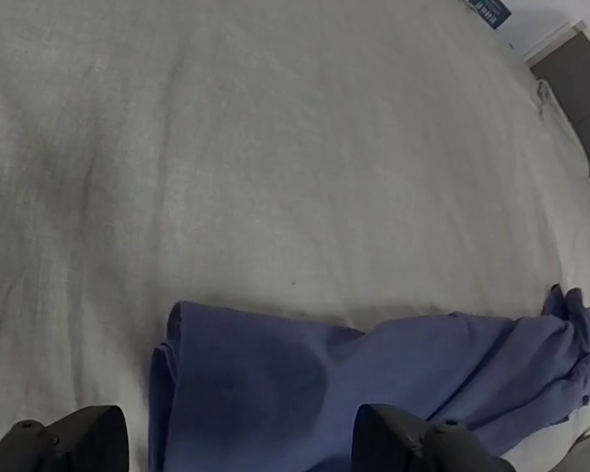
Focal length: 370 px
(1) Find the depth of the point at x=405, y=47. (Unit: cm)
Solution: 41.1 cm.
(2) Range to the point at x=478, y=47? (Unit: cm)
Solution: 69.0 cm.
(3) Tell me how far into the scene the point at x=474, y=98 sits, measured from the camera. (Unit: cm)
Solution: 49.1 cm.
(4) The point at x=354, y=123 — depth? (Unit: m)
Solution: 0.273 m.
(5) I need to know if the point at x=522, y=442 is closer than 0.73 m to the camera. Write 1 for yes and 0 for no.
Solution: 1
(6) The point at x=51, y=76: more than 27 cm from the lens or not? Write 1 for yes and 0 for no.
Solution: 0
